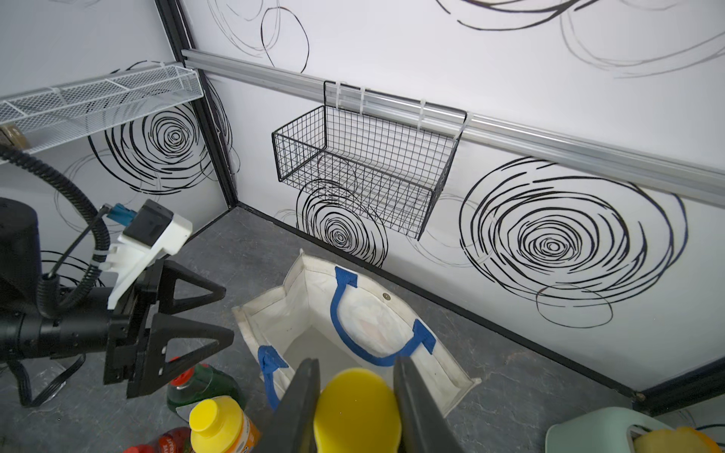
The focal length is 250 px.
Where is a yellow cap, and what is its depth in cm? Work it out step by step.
Pixel: (356, 408)
Opposite edges: (316, 410), (398, 410)
Apparent span = 398 − 316 = 82 px
Real span ≈ 2.6 cm
Depth = focal length × real span ÷ apparent span = 250 × 2.6 ÷ 82 = 7.9 cm
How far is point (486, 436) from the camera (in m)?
0.463
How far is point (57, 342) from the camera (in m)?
0.216
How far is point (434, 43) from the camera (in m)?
0.386
